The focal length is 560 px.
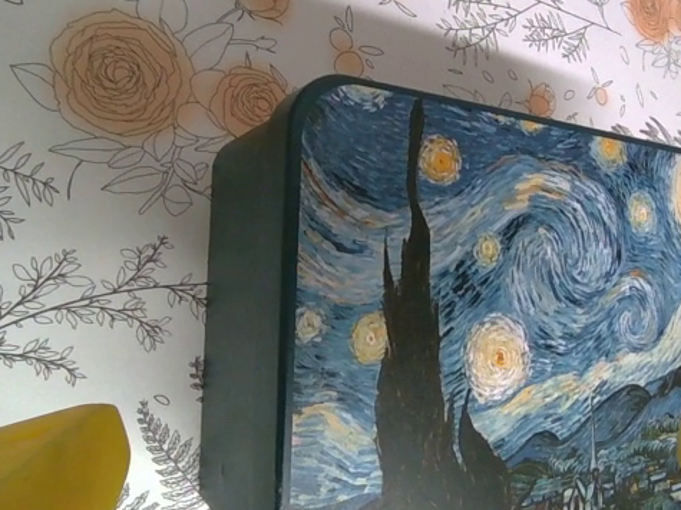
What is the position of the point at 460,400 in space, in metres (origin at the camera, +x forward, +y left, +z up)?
(0.142, -0.031, -0.037)

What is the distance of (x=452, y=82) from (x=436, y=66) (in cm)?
1.0

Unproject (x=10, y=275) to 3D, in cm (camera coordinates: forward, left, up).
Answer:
(16.3, 9.1, -0.5)

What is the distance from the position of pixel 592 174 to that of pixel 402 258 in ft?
0.246

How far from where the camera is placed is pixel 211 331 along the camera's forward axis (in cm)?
18.0

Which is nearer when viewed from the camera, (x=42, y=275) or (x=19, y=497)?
(x=19, y=497)

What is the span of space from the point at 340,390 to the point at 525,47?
0.661 feet

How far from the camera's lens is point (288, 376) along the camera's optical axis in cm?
12.0

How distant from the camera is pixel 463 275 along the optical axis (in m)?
0.142

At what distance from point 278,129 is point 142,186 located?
0.072 metres

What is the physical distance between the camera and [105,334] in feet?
0.572

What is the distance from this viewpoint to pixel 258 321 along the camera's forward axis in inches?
5.28

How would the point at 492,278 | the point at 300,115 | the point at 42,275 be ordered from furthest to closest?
the point at 42,275
the point at 492,278
the point at 300,115

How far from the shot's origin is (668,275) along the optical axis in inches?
7.23

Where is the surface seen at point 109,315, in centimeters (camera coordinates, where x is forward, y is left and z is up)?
(17.5, 6.9, -1.8)

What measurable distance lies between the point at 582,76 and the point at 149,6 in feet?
0.685

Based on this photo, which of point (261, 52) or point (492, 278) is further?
point (261, 52)

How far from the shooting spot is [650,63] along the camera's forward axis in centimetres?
30.0

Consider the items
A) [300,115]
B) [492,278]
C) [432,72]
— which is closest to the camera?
[300,115]

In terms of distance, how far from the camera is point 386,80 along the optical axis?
219 mm

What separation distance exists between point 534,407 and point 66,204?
146 millimetres

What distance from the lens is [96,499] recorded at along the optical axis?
0.092m
